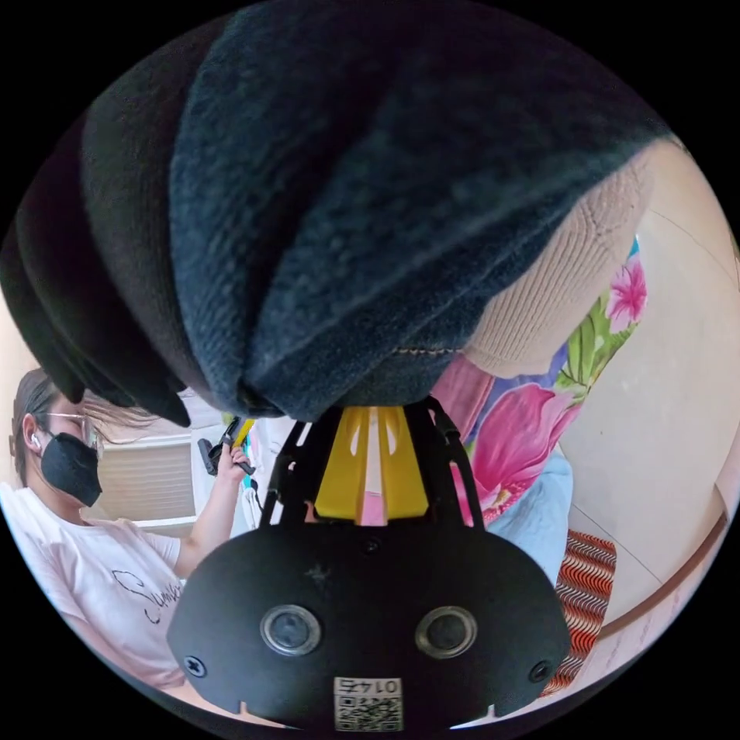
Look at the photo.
Now determine: the spot at pixel (493, 429) or the spot at pixel (539, 501), which is farther from the camera? Reply in plain English.
Answer:
The spot at pixel (539, 501).
What's the spatial distance between the spot at pixel (558, 364) and the spot at pixel (539, 501)? Reply in plain English.
Answer:
They're about 45.3 centimetres apart.
What's the camera depth reading for the spot at pixel (468, 538)? Reply in plain English.
Answer:
It's 4.2 centimetres away.
